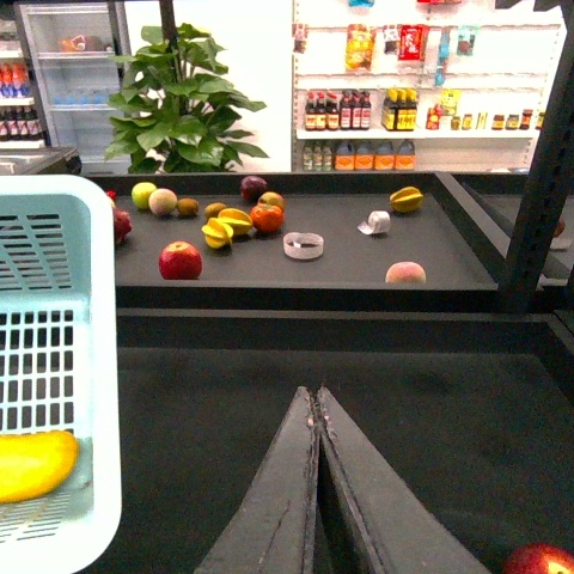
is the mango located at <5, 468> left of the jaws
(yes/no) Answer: yes
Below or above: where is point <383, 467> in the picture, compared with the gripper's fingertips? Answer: below
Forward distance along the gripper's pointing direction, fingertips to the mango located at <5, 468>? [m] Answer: 0.208 m
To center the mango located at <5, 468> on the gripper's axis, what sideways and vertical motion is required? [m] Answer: left by 0.237 m / down by 0.275 m
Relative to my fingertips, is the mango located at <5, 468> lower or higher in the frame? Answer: lower
